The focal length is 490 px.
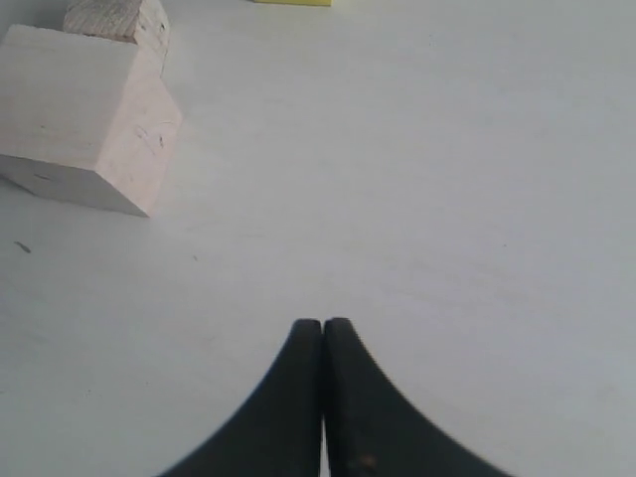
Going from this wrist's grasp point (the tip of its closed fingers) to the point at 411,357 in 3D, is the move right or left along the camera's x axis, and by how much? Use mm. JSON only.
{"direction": "right", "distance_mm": 56}

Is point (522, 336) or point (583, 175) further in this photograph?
point (583, 175)

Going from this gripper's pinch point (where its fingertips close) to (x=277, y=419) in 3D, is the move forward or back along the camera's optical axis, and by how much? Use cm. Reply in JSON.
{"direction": "back", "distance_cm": 4.6}

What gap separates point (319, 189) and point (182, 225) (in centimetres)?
9.5

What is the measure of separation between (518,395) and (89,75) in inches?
11.87

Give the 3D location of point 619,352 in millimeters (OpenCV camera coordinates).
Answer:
(178, 78, 289)

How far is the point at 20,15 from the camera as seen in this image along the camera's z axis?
1.283ft

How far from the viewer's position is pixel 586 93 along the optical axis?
1.131 feet

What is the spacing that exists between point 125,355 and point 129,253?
0.07 m

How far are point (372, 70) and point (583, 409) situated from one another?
257mm

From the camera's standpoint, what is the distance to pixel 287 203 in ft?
1.08

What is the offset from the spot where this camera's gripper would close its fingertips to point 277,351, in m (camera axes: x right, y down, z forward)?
(-0.025, 0.047, 0.180)

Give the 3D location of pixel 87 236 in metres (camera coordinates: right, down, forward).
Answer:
(-0.152, 0.011, 0.330)

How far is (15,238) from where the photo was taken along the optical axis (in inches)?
13.06

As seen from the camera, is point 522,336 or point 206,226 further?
point 206,226

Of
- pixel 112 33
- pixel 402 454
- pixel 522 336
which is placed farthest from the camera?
pixel 112 33

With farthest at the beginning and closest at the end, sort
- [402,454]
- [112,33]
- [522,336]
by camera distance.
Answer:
[112,33] > [522,336] > [402,454]

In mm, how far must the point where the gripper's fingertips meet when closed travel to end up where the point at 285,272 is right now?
196

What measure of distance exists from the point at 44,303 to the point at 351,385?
29.5cm

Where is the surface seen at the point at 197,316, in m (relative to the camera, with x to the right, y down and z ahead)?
(-0.075, 0.061, 0.309)

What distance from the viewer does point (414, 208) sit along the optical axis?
324mm

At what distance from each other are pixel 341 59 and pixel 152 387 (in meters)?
0.26

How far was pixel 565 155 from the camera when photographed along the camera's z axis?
0.33 metres

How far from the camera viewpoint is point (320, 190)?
331 mm

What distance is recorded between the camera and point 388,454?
0.06 meters

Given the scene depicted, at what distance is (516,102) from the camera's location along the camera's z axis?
34.5 cm

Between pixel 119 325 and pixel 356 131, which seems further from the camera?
pixel 356 131
